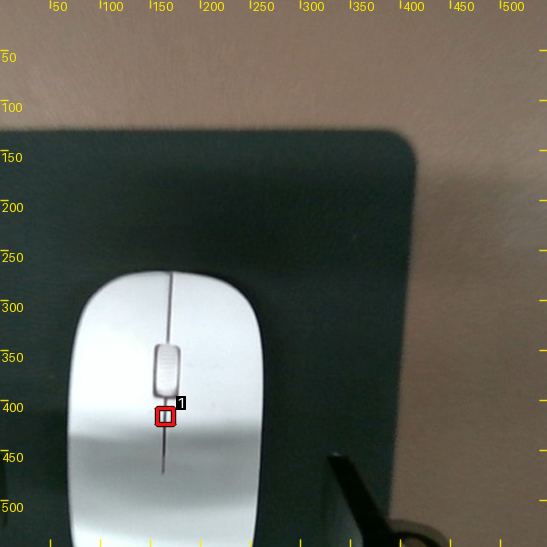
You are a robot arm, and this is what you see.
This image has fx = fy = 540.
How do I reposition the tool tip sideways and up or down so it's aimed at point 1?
0.1 cm to the right, then 2.1 cm up
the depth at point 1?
16.6 cm
